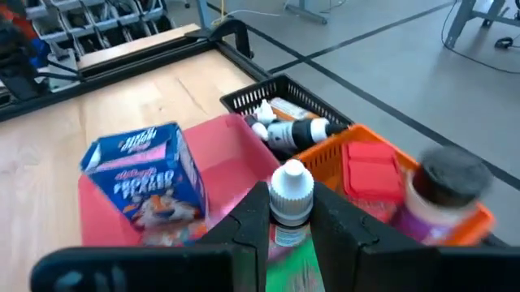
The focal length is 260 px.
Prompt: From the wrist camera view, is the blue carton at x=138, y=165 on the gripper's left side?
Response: yes

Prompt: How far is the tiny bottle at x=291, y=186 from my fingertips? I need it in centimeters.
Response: 2.3 cm

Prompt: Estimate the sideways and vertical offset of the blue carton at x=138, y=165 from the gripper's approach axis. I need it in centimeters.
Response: 10.6 cm to the left; 2.8 cm down

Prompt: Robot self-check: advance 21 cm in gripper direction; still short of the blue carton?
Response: no

